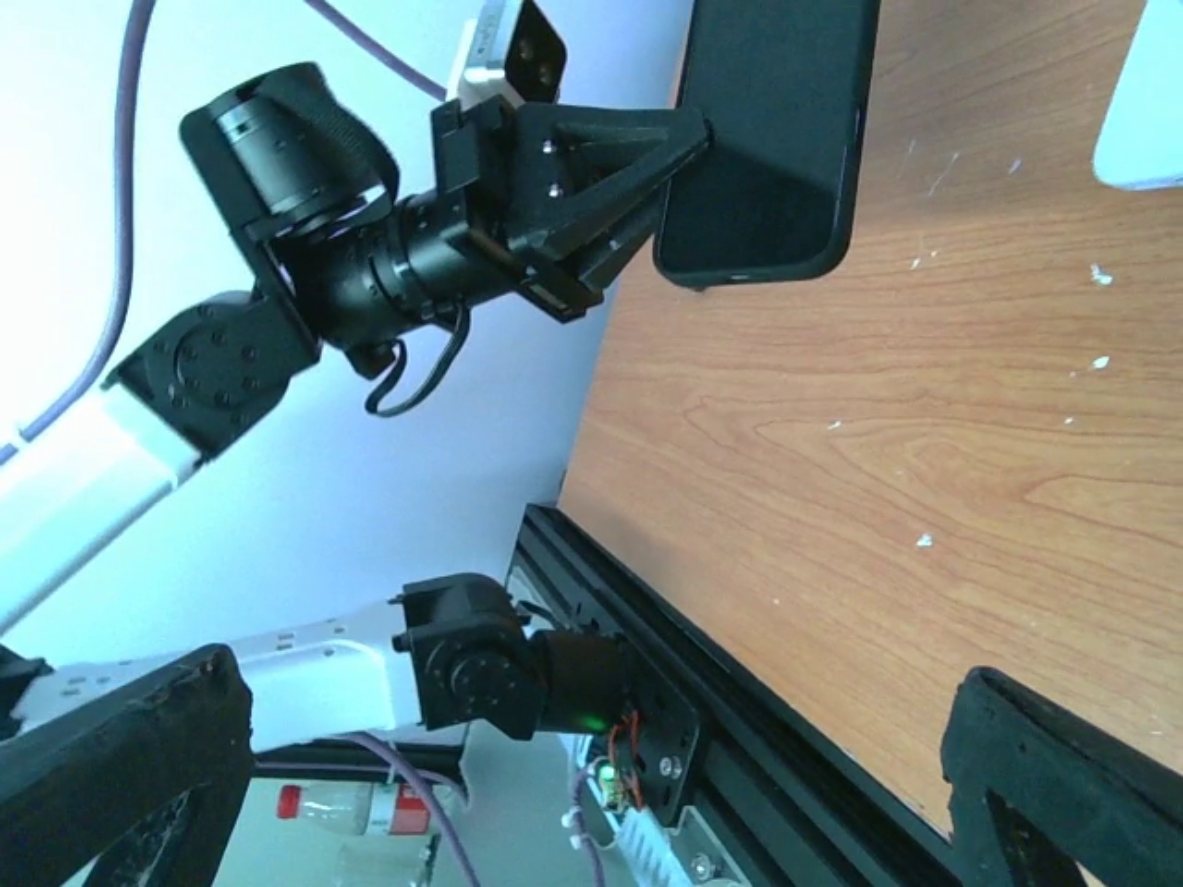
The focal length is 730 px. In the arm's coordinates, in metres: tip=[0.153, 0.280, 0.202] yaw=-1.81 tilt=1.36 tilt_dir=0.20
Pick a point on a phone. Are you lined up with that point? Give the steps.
Phone: at (779, 69)
Going straight down, the gripper lands: right of the image
Offset right in the image ≈ -0.013 m
Offset up in the image ≈ 0.244 m
Image right, in the arm's axes = (cos(yaw), sin(yaw)) = (cos(-1.81), sin(-1.81)) = (-0.237, -0.972)
Image up, in the arm's axes = (-sin(yaw), cos(yaw)) = (0.972, -0.237)
Move = offset right × image right + offset up × image up = -0.013 × (-0.237, -0.972) + 0.244 × (0.972, -0.237) = (0.240, -0.045) m
New position = tip + move = (0.153, 0.280) + (0.240, -0.045) = (0.393, 0.235) m
Distance to move = √(0.240² + (-0.045)²) = 0.244 m
Lined up (within 0.02 m)? 0.244 ≥ 0.02, so no
